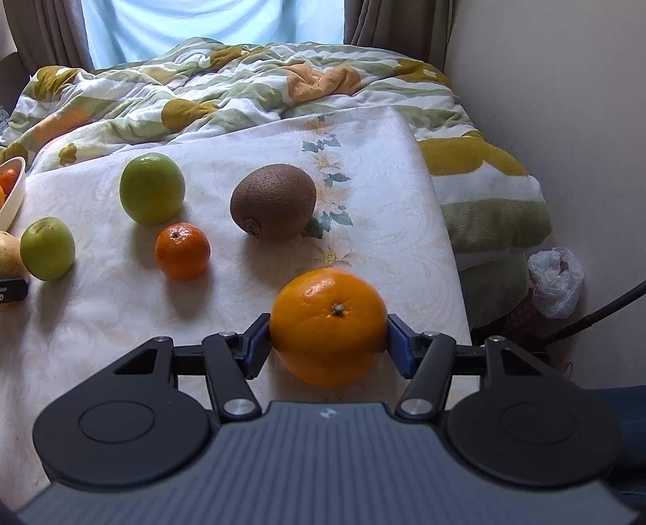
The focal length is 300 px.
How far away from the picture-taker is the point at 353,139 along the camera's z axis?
10.45 inches

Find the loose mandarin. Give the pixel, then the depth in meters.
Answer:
(181, 250), 0.163 meters

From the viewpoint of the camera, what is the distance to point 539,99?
52.8cm

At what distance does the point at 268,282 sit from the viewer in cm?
18.1

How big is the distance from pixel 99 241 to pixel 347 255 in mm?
197

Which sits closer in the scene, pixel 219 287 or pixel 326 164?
pixel 219 287

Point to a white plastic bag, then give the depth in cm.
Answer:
(557,281), 46.9 cm

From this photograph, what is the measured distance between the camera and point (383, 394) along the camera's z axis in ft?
0.458

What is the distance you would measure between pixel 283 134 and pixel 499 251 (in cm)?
33.3

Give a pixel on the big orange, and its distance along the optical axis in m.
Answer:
(328, 325), 0.110 m

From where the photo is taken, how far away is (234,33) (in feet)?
3.505

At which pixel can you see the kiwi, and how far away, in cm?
(272, 207), 17.5 cm

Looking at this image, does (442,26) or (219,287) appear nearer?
(219,287)

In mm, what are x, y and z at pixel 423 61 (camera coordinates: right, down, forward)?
(420, -805, 1069)

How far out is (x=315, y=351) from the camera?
0.110 m

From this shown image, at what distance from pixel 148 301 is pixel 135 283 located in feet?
0.063

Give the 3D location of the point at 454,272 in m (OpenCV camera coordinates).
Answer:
(0.078, 0.015, 0.173)

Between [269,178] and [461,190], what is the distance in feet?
0.998

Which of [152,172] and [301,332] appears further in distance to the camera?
[152,172]

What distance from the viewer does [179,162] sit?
0.248 metres

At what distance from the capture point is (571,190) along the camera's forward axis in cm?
48.1
